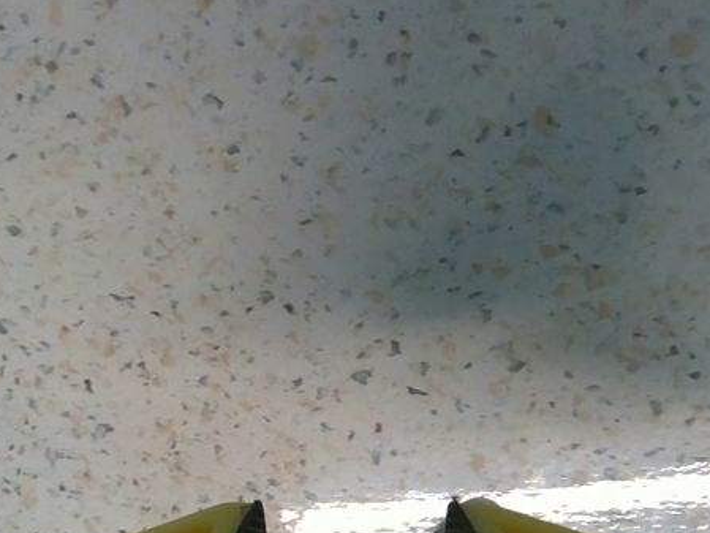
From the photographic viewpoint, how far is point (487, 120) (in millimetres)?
115

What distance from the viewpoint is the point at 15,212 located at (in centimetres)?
15.0

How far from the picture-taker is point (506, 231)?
0.12 m

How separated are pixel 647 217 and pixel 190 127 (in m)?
0.09

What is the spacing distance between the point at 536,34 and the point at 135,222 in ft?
0.30

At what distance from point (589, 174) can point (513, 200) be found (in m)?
0.01

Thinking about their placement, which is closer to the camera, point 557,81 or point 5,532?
point 557,81

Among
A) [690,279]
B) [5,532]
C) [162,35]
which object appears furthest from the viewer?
[5,532]

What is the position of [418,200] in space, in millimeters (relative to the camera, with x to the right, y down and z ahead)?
(12, -13, 121)

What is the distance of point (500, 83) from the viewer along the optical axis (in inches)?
4.48

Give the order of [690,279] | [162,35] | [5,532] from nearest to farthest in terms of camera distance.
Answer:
[690,279] → [162,35] → [5,532]

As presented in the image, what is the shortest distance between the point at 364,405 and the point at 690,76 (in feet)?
0.28

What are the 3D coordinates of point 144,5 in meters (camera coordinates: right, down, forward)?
(-0.044, -0.054, 0.131)

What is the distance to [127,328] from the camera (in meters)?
0.15

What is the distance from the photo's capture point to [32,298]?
15.2 centimetres

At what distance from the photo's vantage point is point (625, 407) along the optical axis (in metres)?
0.12

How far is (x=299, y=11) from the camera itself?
0.12m

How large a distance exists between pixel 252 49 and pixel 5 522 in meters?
0.15

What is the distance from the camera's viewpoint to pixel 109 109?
0.14m

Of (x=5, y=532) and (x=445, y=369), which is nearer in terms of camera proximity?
(x=445, y=369)

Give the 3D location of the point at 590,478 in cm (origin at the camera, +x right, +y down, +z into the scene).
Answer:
(4.6, 4.2, 11.9)
